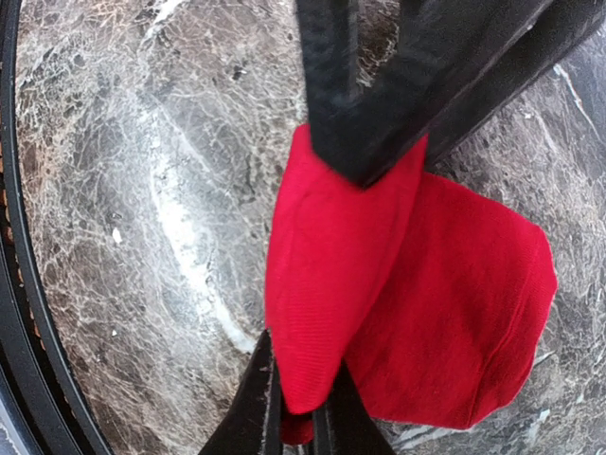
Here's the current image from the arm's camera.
farther object (point (329, 120) | point (214, 243)): point (214, 243)
more distant of point (428, 210) / point (330, 286): point (428, 210)
depth to point (67, 40): 100 millimetres
point (147, 328) distance from lens: 97 millimetres
estimated depth of point (178, 242): 98 millimetres
